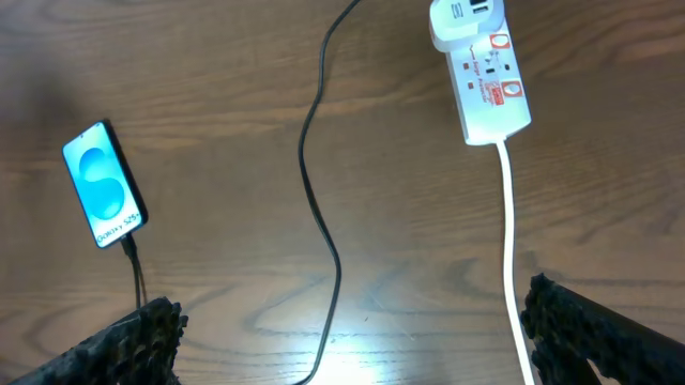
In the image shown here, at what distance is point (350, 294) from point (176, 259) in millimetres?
217

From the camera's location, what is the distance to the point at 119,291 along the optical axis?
1.411ft

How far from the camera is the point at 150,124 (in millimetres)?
452

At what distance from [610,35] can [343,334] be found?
1.400 feet

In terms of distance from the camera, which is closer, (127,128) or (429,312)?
(429,312)

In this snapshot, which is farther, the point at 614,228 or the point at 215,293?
the point at 215,293

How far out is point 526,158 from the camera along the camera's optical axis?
0.363 meters

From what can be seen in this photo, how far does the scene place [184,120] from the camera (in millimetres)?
444

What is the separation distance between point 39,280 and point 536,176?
0.623m

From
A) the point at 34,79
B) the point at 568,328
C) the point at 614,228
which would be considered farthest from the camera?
the point at 34,79

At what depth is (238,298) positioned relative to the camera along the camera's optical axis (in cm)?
40.0

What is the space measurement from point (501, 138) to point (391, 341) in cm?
24.0

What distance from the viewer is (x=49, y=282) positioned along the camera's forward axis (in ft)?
1.479

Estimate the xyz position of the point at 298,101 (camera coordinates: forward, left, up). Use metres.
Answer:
(0.419, 0.050, 0.108)

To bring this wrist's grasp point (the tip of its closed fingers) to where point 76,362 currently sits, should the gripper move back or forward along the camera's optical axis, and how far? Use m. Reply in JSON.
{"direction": "back", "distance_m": 0.035}

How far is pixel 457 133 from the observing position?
0.379m

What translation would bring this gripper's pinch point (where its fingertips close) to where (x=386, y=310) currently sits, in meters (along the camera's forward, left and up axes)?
(0.274, -0.051, -0.092)

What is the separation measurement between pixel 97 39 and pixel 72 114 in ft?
0.373

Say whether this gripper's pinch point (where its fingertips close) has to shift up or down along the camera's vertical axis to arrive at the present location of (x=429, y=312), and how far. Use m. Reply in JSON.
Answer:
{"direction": "down", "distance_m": 0.092}

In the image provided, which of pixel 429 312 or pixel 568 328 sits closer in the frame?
pixel 568 328

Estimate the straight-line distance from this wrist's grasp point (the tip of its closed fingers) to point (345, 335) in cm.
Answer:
30.3

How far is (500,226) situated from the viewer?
1.178 ft

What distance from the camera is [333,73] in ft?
1.363

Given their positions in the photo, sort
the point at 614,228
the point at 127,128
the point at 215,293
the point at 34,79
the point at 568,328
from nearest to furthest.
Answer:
the point at 568,328, the point at 614,228, the point at 215,293, the point at 127,128, the point at 34,79

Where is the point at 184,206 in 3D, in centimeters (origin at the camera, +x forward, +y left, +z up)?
(42.8, 19.1, -2.0)

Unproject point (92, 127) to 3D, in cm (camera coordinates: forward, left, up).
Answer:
(45.8, 32.8, 8.4)

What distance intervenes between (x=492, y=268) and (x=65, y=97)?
0.596m
